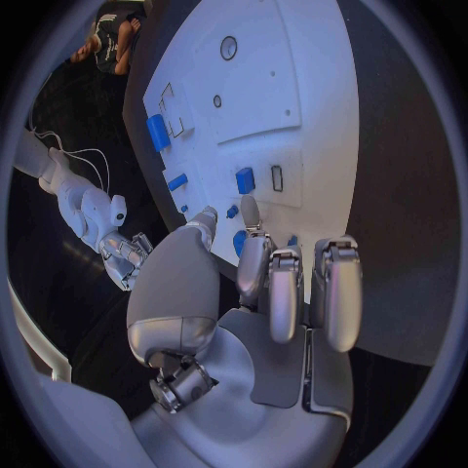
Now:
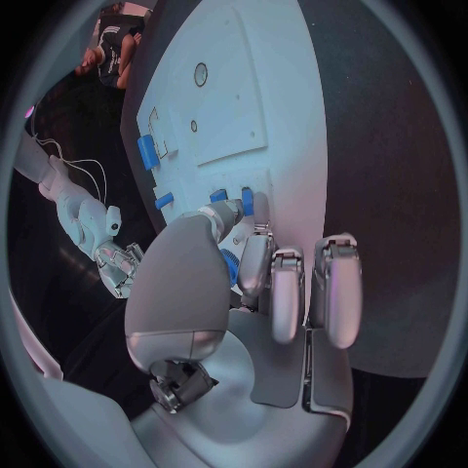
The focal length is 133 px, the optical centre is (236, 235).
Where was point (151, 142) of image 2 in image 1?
[162, 122]
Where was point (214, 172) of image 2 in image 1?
[238, 150]
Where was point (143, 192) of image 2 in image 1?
[149, 177]
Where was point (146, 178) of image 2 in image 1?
[153, 162]
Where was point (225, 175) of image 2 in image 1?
[252, 154]
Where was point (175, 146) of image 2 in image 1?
[191, 124]
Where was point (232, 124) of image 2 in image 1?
[263, 100]
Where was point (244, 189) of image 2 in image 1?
[274, 168]
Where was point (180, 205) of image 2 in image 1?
[195, 186]
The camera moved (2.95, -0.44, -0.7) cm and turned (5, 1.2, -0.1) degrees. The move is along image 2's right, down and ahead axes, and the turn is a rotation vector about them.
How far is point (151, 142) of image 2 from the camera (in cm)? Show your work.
Same point in image 1: (162, 122)
Lens distortion: too large to triangulate
Depth by eye ≈ 21.4 cm
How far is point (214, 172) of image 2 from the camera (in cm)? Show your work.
Same point in image 1: (238, 150)
Lens distortion: too large to triangulate
Depth by eye ≈ 17.1 cm
